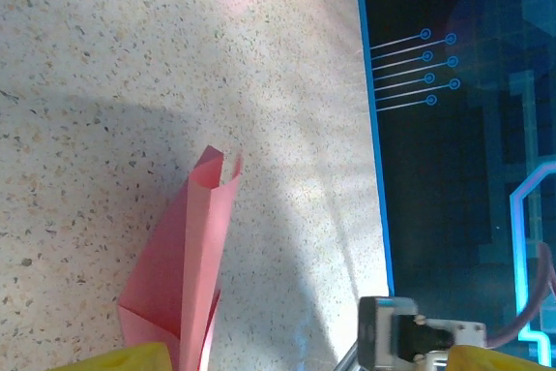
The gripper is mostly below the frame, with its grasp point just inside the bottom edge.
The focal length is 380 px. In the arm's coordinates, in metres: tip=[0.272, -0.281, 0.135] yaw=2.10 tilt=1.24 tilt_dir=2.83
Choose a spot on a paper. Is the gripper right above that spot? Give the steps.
Paper: pixel (169, 298)
Going straight down, the gripper lands at: (20, 340)
Gap right in the image ≈ 0.061 m
Gap up in the image ≈ 0.017 m
Image right, in the arm's axes = (cos(yaw), sin(yaw)) = (cos(2.10), sin(2.10)) = (-0.505, 0.863)
Image up, in the arm's axes = (-sin(yaw), cos(yaw)) = (-0.863, -0.505)
Move = gap right × image right + gap up × image up = 0.061 × (-0.505, 0.863) + 0.017 × (-0.863, -0.505) = (-0.045, 0.044) m
Target = tip + move = (0.272, -0.281) + (-0.045, 0.044) = (0.227, -0.237) m
Distance to move = √((-0.045)² + 0.044²) = 0.063 m
Lined up (within 0.02 m)? 0.063 ≥ 0.02, so no
